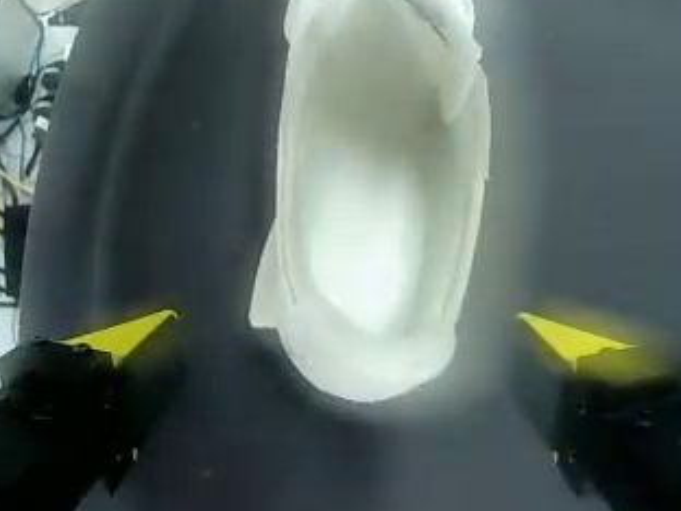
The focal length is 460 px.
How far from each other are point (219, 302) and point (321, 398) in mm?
74

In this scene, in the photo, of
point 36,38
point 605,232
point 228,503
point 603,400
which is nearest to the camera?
point 603,400

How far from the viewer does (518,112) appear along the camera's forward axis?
26.5 cm

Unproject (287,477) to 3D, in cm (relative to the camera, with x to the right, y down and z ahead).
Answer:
(-2.9, 12.4, 23.4)

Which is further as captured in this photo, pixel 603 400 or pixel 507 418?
pixel 507 418

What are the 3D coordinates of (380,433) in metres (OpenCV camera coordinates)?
(0.021, 0.099, 0.240)

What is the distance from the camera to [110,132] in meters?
0.238

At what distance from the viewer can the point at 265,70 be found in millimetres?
250

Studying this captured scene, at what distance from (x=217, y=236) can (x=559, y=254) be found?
0.199 metres

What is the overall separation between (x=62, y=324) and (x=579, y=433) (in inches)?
9.91

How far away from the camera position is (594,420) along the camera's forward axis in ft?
0.232

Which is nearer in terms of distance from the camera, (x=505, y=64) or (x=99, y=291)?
(x=99, y=291)

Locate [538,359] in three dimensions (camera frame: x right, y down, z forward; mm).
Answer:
(44, 25, 96)

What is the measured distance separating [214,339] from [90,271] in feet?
0.260

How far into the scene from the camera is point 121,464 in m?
0.075

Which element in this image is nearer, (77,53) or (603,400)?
(603,400)

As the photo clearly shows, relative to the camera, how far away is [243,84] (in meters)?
0.248

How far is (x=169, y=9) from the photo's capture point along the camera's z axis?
0.248 meters

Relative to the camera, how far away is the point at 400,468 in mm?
240

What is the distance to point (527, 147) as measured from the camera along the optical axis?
0.263 m

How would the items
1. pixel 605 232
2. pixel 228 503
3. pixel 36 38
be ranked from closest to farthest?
pixel 228 503
pixel 605 232
pixel 36 38

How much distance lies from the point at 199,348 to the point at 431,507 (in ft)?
0.522

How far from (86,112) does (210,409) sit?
0.185 metres
